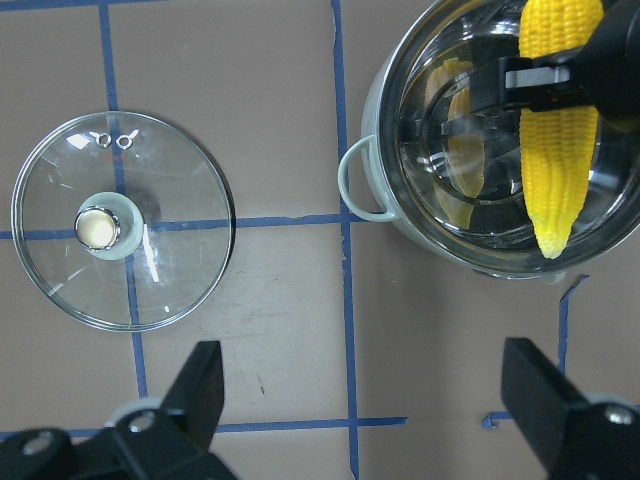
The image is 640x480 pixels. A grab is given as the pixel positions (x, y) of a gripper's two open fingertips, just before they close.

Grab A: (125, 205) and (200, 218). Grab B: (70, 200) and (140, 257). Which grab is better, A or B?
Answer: B

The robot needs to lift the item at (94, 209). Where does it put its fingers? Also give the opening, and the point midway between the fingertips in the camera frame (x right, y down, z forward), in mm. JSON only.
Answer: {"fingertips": [[70, 225], [151, 228]], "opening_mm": 81, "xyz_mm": [-218, -11, 468]}

